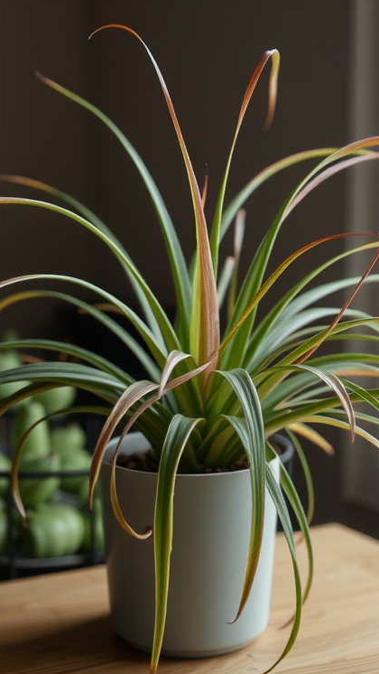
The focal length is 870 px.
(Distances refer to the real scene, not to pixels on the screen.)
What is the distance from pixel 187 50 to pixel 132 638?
153 cm

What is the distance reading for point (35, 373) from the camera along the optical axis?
2.17ft

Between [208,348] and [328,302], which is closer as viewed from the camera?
[208,348]

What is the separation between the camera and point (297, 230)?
152 cm

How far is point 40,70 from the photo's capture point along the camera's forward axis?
2724 mm

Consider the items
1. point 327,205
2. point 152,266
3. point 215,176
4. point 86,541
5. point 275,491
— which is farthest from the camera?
point 152,266

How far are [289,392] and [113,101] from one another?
6.33ft

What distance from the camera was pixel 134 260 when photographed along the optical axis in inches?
93.7

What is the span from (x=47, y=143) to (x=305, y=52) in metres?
1.39

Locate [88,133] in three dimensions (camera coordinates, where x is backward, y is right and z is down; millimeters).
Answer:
(-2743, -316, -640)

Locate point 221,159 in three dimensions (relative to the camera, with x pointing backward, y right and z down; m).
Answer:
(-1.82, 0.07, -0.37)

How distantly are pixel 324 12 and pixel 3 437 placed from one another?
3.36 ft

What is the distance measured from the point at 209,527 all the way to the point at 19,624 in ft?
0.76

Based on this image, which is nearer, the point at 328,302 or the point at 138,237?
the point at 328,302

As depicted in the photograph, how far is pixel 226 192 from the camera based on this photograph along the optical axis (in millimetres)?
1758

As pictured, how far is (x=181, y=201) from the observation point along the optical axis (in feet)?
6.65

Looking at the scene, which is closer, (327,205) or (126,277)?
(327,205)

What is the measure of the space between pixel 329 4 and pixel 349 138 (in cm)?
23

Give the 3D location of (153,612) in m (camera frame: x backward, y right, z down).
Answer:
(-0.68, -0.03, 0.22)

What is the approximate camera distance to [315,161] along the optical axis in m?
1.52

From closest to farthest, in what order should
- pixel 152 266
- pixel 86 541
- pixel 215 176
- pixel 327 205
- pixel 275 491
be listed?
pixel 275 491 < pixel 86 541 < pixel 327 205 < pixel 215 176 < pixel 152 266

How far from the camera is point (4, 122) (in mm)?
2645

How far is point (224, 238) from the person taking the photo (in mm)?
1775
